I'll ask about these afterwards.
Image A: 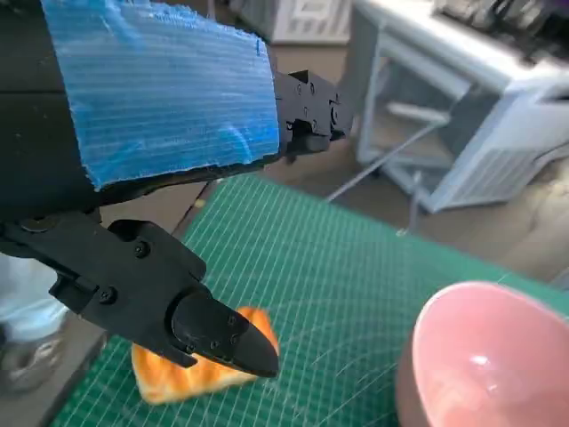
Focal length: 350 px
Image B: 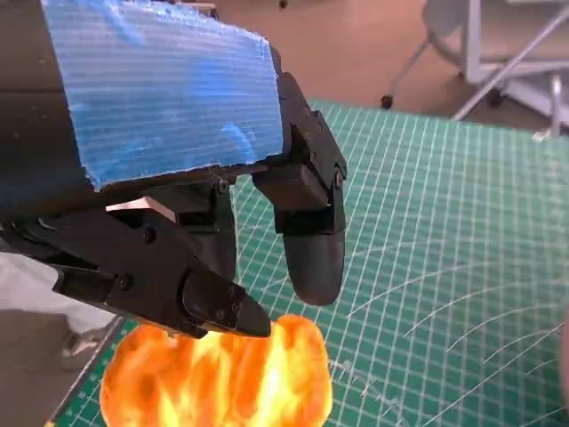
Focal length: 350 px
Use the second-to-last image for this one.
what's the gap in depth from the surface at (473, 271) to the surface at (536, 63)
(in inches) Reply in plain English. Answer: The surface at (536, 63) is 24.8 in farther back.
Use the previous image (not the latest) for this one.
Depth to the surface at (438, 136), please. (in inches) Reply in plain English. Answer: The depth is 49.1 in.
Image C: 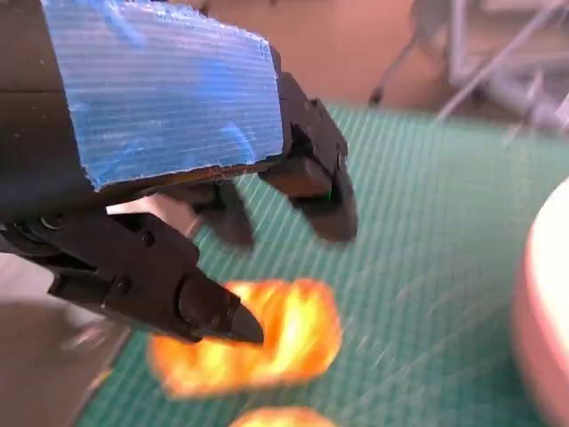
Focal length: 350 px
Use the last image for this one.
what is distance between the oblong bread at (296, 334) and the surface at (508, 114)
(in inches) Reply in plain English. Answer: Approximately 57.2 in.
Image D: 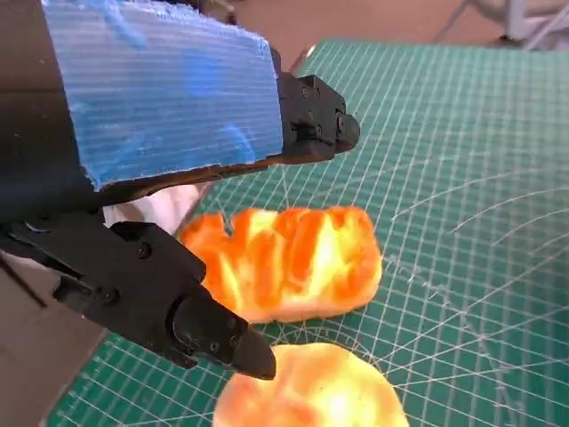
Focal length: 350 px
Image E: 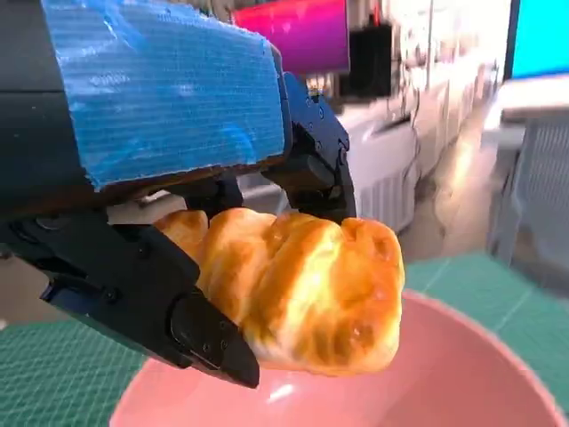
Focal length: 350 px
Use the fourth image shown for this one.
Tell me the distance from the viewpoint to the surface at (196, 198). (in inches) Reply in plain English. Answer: I'd say 10.5 in.
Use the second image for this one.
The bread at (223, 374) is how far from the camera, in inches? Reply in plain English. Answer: The bread at (223, 374) sits about 6.3 in away.
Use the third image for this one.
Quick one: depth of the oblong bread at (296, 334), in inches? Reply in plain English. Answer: About 7.9 in.
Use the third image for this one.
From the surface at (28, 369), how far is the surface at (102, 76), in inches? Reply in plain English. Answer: They're about 10.6 in apart.
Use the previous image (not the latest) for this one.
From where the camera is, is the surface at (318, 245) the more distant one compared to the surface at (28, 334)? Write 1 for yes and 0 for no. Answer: 0
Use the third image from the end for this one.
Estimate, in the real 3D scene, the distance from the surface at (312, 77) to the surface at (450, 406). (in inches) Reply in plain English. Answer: 62.6 in or so.
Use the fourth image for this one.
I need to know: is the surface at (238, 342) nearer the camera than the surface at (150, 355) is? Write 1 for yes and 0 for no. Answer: 1
